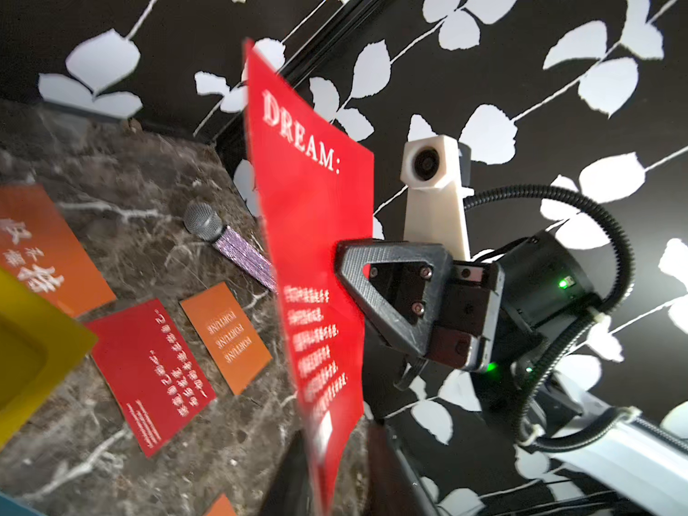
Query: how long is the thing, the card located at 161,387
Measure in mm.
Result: roughly 139 mm
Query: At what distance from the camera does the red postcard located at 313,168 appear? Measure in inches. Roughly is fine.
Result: roughly 5 in
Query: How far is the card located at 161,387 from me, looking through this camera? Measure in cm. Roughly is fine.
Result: roughly 34 cm
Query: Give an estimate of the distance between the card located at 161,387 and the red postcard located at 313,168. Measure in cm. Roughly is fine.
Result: roughly 33 cm
